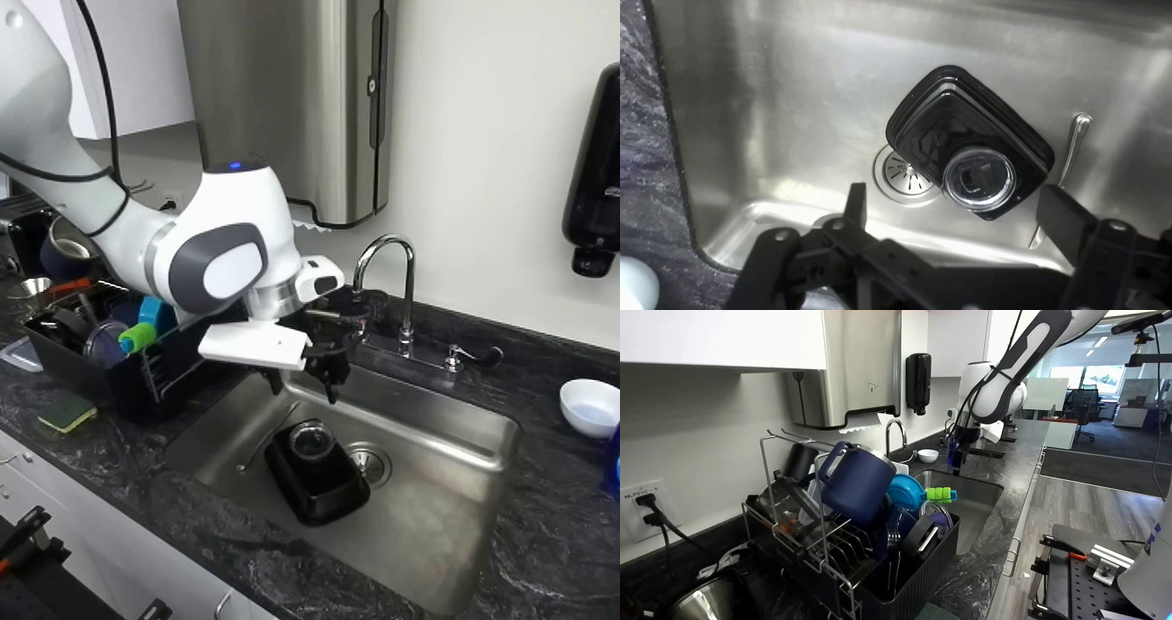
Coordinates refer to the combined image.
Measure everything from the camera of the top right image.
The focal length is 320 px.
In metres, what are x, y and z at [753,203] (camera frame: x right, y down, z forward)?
(-0.244, 0.080, 0.541)

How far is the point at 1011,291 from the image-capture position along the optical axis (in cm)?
8.5

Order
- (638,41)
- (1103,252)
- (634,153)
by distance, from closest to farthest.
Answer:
(1103,252), (638,41), (634,153)

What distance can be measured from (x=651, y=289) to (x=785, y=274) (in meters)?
0.52

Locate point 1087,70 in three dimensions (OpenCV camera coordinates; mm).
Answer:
(231, -103, 381)

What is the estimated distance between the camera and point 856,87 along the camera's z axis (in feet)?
1.42

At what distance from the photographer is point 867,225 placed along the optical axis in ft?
1.75

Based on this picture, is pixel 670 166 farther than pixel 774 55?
No

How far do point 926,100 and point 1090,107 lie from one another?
0.678ft

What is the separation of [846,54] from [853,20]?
43 millimetres

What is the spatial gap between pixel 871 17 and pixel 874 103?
11.0cm

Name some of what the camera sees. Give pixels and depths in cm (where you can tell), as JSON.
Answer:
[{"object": "black container", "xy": [960, 125], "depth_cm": 38.7}, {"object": "clear glass", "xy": [980, 179]}, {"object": "drain", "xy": [907, 174], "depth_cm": 48.4}]

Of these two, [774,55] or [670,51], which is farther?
[774,55]

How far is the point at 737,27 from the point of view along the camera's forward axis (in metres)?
0.41

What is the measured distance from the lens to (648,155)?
0.37 meters

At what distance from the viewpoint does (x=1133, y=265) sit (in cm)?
9.4

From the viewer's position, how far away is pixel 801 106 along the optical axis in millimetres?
457

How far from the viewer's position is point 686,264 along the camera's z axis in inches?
18.16
